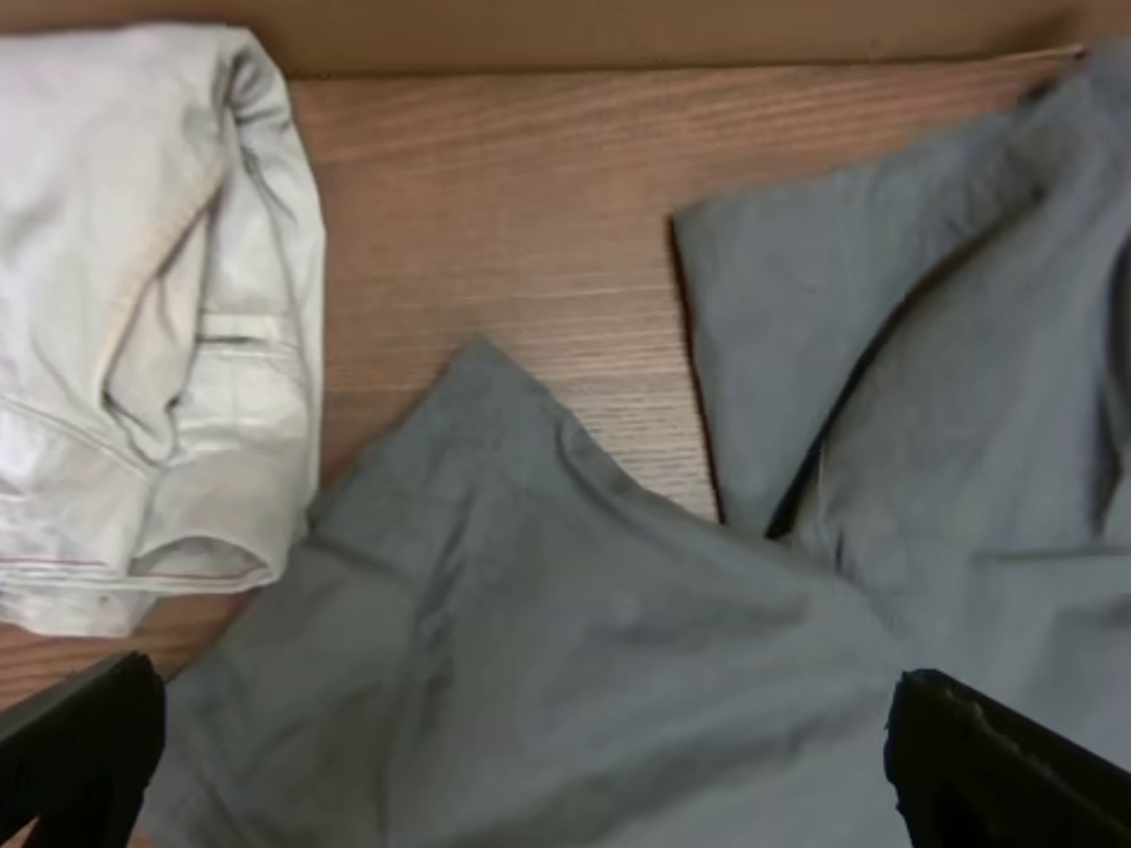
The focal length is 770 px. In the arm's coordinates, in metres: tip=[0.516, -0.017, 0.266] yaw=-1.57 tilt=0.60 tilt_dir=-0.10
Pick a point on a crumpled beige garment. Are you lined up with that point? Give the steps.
Crumpled beige garment: at (10, 307)
Going straight down, the gripper lands at: (486, 578)
Gap right in the picture: about -0.208 m
Gap up in the picture: about 0.116 m
Picture right, in the arm's axes = (cos(yaw), sin(yaw)) = (cos(-1.57), sin(-1.57)) = (0.001, -1.000)
Picture up, in the arm's axes = (-sin(yaw), cos(yaw)) = (1.000, 0.001)
Move = gap right * picture right + gap up * picture up = -0.208 * (0.001, -1.000) + 0.116 * (1.000, 0.001) = (0.116, 0.208) m
Goal = tip + move = (0.516, -0.017) + (0.116, 0.208) = (0.632, 0.191) m
Distance to move = sqrt(0.116^2 + 0.208^2) = 0.238 m
Lined up (within 0.02 m)? 0.238 >= 0.02, so no
